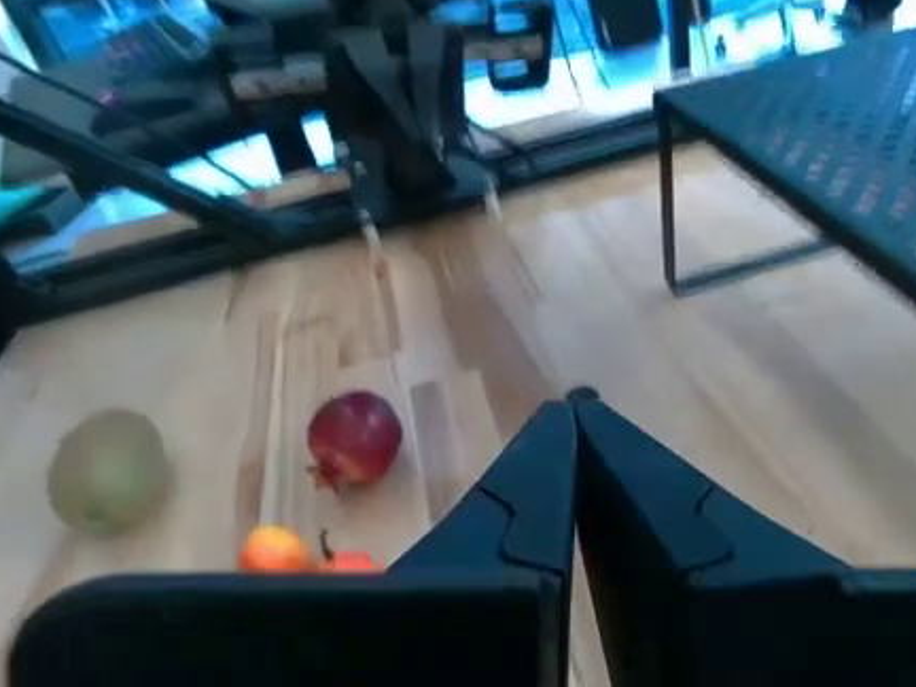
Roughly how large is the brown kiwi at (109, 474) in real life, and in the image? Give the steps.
Real size ≈ 6.0 cm
Endpoints: (68, 433), (149, 514)
Size in pixels = √((149 - 68)² + (514 - 433)²) = 115 px
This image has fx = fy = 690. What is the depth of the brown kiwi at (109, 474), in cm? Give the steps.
Depth = focal length × real size / size in pixels = 690 × 6.0 / 115 = 36.0 cm
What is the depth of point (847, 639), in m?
0.036
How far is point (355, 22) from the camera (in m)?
0.360
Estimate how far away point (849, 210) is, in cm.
24.5
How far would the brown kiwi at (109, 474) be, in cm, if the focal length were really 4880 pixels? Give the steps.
Depth = focal length × real size / size in pixels = 4880 × 6.0 / 115 = 254.6 cm
